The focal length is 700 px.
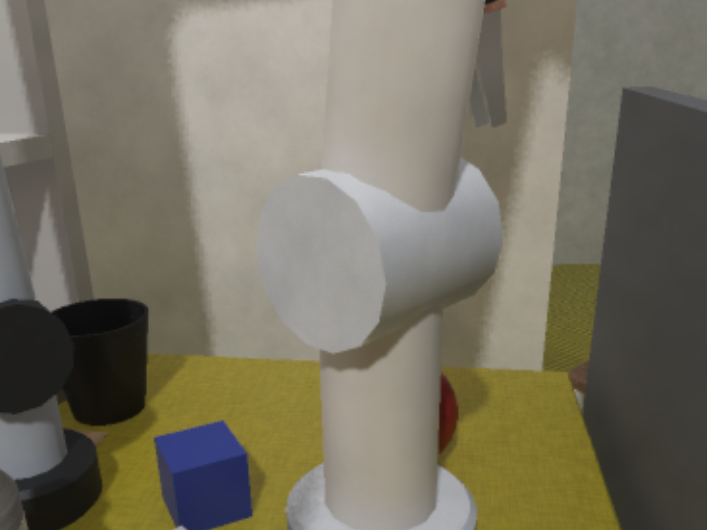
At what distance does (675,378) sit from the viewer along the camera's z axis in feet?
1.309

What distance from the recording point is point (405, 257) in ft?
0.980

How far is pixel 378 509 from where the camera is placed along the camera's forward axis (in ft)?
1.166

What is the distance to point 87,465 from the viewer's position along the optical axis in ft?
1.401

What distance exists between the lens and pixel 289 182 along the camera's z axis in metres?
0.315

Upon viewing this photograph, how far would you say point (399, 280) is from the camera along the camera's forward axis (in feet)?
0.971

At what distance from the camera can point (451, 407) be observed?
1.515 ft
